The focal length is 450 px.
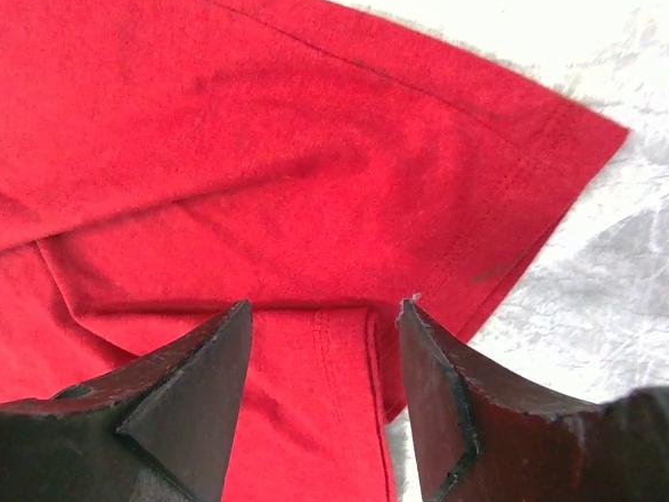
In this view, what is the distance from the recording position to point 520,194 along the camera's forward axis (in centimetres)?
17.0

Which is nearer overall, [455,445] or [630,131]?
[455,445]

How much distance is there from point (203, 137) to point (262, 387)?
5.13 inches

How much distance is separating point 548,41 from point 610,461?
0.15 metres

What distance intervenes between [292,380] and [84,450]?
0.17 meters

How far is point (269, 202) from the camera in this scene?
0.20m

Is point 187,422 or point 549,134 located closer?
point 187,422

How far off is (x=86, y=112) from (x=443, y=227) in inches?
6.83

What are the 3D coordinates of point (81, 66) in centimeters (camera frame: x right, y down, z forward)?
(-11.5, -8.4, 20.3)

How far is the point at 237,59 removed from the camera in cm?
18.2

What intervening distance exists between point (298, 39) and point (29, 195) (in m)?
0.17

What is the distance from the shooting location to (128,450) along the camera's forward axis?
6.5cm

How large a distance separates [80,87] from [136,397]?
188 mm

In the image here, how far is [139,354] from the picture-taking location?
249 mm

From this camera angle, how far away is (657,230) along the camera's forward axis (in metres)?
0.16

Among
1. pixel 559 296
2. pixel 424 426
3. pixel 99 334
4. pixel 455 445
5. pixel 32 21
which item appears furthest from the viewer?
pixel 99 334

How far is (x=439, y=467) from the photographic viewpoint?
87 mm

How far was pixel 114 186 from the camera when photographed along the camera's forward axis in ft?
0.73

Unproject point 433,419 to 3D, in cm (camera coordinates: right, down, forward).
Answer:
(2.1, 3.5, 9.3)

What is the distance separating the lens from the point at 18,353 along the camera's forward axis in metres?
0.29

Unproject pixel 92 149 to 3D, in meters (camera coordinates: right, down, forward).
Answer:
(-0.117, -0.049, 0.218)

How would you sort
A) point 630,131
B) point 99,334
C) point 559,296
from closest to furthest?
point 630,131, point 559,296, point 99,334

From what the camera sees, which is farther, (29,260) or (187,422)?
(29,260)
